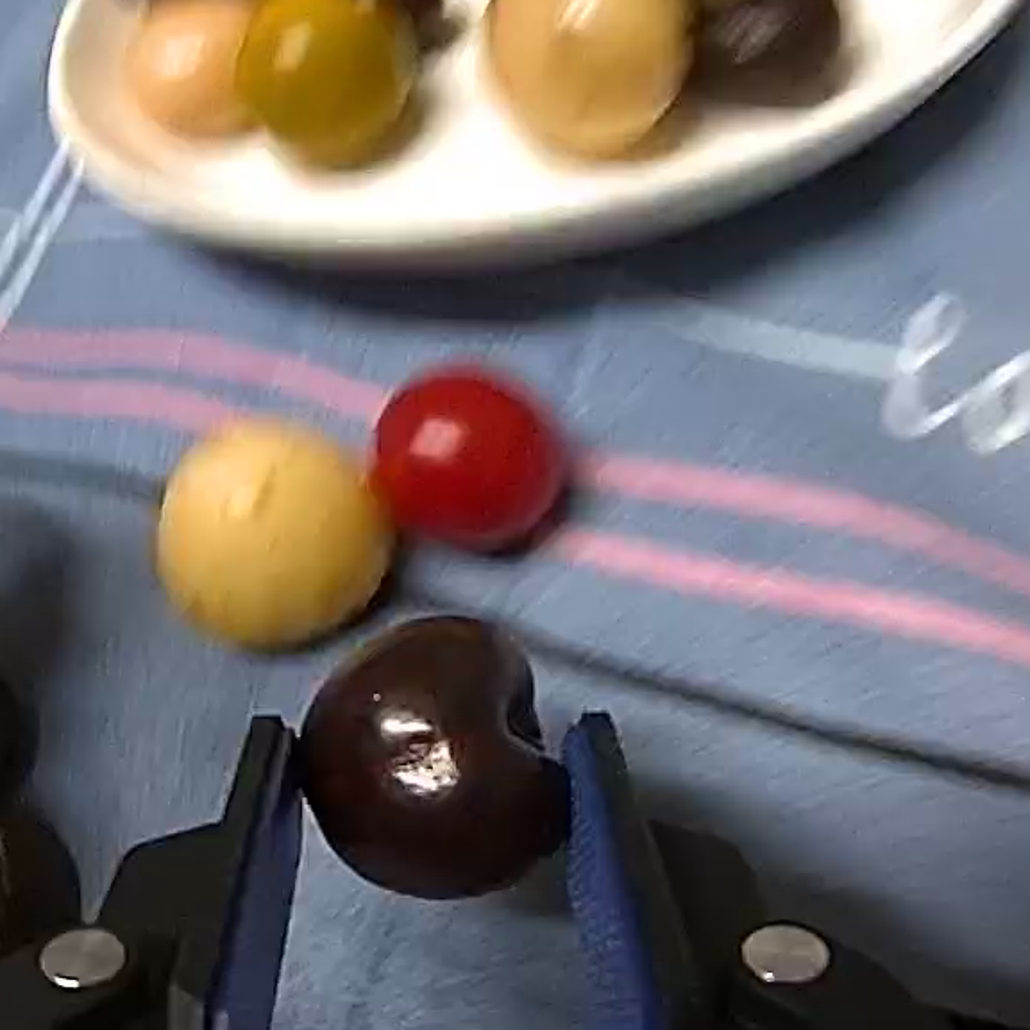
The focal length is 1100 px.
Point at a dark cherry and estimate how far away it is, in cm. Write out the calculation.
Pixel: (431, 753)
Opposite edges: (386, 632), (470, 898)
Size in the image = sqrt((470 - 386)^2 + (898 - 632)^2) = 279 px
True size: about 3.1 cm
Distance = focal length * true size / size in the image = 1100 * 3.1 / 279 = 12.2 cm
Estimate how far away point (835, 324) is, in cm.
18.9
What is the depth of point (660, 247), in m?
0.211
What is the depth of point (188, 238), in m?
0.257
